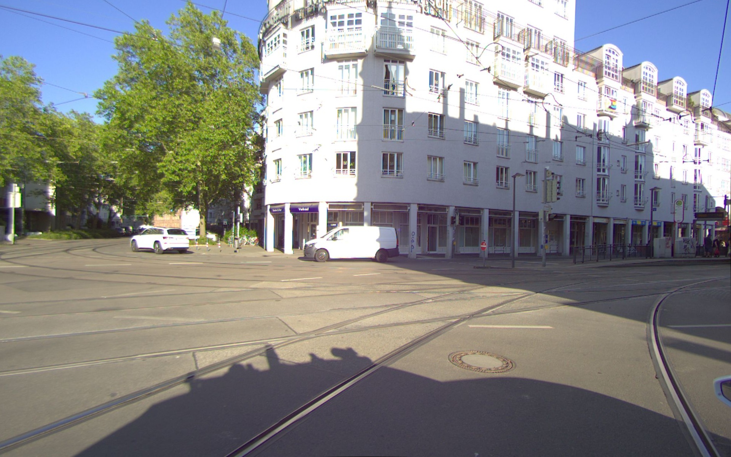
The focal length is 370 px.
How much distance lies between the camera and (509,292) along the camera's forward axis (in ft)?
24.3

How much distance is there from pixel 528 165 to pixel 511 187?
9.12ft

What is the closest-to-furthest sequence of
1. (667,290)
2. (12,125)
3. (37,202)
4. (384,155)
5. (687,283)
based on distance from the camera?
(667,290) → (687,283) → (384,155) → (12,125) → (37,202)

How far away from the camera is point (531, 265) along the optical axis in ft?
48.5

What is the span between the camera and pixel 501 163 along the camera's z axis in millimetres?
28362

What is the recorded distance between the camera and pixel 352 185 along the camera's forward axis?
2407 cm

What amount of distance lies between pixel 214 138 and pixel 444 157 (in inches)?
725

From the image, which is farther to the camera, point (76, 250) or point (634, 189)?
point (634, 189)

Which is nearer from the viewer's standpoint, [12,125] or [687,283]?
[687,283]

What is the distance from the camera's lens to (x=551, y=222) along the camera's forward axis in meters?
36.4

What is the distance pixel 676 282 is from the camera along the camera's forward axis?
11.0 meters

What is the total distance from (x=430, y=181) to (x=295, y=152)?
9.38m

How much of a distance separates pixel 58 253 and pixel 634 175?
4489 centimetres

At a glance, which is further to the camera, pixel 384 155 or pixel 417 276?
pixel 384 155

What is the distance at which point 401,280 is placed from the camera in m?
8.32

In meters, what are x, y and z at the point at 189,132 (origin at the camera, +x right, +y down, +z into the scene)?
(-14.62, -7.78, 30.64)

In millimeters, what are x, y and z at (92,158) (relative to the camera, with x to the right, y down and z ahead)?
(-40553, -10213, 55116)

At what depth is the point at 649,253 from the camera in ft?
82.4

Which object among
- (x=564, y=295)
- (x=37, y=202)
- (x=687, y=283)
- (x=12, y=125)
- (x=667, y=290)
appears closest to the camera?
(x=564, y=295)

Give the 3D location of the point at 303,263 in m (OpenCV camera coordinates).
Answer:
(-1.87, 0.89, 10.77)

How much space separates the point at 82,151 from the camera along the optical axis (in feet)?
187

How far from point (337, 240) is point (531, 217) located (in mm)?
22913

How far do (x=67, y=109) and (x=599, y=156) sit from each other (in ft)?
176
